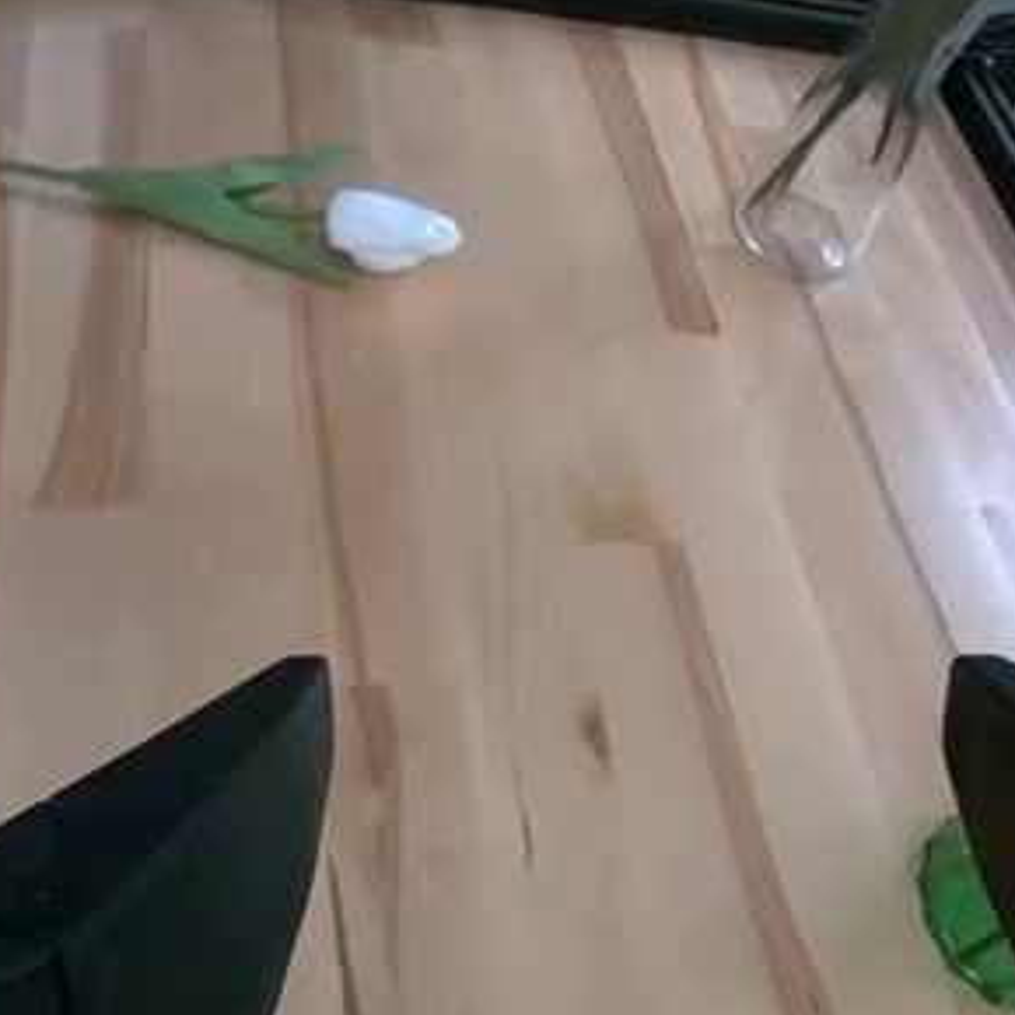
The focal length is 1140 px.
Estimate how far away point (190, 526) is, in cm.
35.0
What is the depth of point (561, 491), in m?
0.397
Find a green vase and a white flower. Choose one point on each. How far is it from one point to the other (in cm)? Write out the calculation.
Green vase: pixel (960, 915), depth ≈ 33.6 cm
White flower: pixel (383, 232), depth ≈ 41.4 cm
Difference across the image ≈ 28.8 cm
Depth difference = 41.4 − 33.6 = 7.8 cm
Total distance = √(difference across the image² + depth difference²) = √(28.8² + 7.8²) = 29.8 cm
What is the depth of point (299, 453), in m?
0.376
